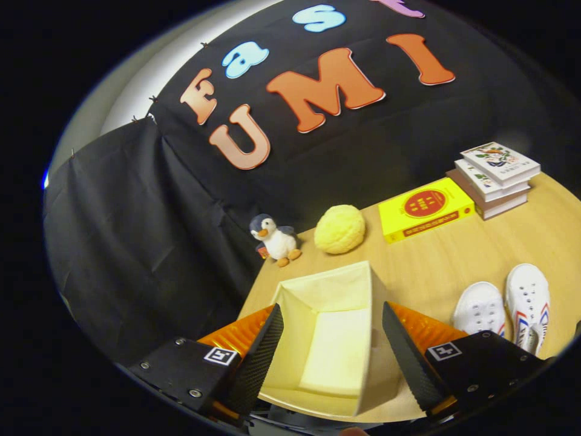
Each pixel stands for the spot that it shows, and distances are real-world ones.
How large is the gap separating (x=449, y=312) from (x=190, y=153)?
4.211ft

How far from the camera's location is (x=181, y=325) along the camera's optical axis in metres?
0.759

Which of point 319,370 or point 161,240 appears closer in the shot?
point 319,370

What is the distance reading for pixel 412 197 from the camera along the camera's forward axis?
52.0 cm

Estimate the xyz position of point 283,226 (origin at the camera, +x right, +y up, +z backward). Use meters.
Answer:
(-0.026, -0.036, -0.716)

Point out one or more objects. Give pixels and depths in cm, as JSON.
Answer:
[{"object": "yellow hardcover book", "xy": [426, 209], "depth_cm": 43.7}, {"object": "cream fabric storage box", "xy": [353, 284], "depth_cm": 29.7}, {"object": "stacked white paperbacks", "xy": [495, 175], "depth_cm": 26.7}]

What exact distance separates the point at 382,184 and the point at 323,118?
0.378 metres

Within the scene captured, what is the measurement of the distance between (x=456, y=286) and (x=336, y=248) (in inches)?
13.42

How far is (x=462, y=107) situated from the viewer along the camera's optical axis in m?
0.394

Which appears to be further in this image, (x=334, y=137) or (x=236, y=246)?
(x=236, y=246)

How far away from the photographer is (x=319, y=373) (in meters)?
0.267

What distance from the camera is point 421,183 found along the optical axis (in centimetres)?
64.2

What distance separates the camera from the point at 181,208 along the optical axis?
1.021 metres

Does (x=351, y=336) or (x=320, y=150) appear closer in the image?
(x=351, y=336)

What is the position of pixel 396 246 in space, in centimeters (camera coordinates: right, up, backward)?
(26.9, -8.4, -45.0)

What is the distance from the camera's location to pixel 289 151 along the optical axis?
0.787 m

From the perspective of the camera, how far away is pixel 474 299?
0.187 metres

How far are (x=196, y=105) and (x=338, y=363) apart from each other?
4.111ft
